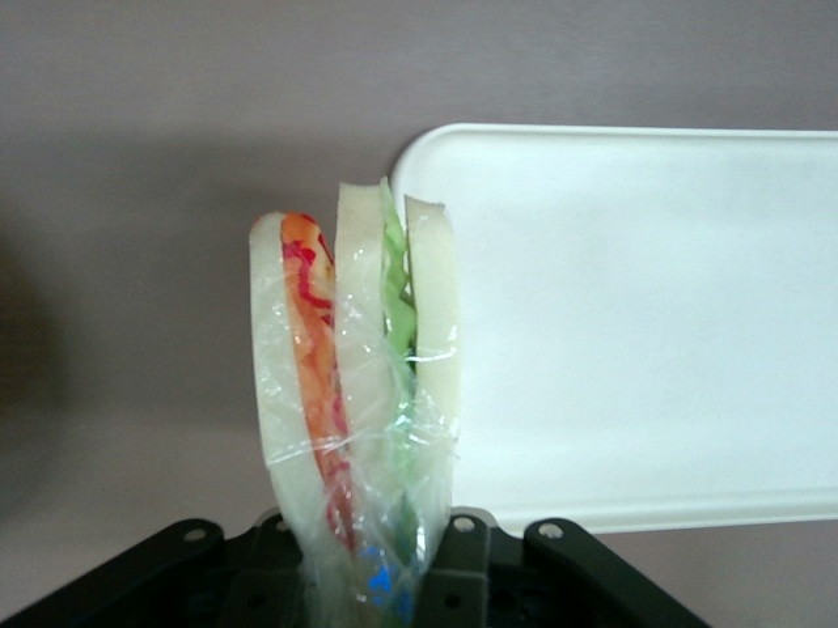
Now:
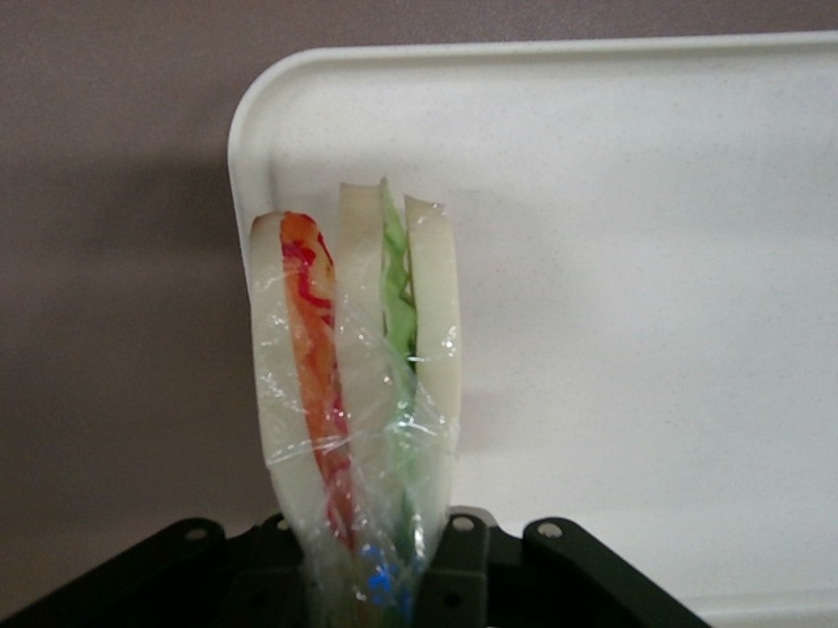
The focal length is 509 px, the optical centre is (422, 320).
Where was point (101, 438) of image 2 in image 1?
hidden
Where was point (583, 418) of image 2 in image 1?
[595, 365]
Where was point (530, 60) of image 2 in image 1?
[582, 133]
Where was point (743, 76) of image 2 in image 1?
[710, 149]
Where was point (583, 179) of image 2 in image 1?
[608, 208]
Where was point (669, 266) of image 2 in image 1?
[658, 266]
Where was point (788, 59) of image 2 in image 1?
[737, 141]
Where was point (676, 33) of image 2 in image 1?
[671, 121]
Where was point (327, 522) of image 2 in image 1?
moved
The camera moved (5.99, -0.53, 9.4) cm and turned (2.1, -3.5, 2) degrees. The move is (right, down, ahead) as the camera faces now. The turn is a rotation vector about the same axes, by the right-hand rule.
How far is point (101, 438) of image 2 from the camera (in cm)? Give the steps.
Match in image 1: hidden, so can't triangulate
Depth by eye ≈ 20.8 cm
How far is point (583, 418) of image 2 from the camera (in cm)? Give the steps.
Match in image 1: (595, 365)
Lens distortion: small
Corrected for the turn = (595, 365) rotated by (-2.1, 3.5, -2) degrees = (633, 378)
Shift in x = 633 − 583 = 50 px
Pixels from centre = 633 − 422 = 211 px
Depth = (focal length × move right − pixels from centre × move ahead) ÷ shift = (509 × 5.99 − 211 × 9.4) ÷ 50 = (3048.91 − 1983.4) ÷ 50 = 1065.51 ÷ 50 = 21.3 cm
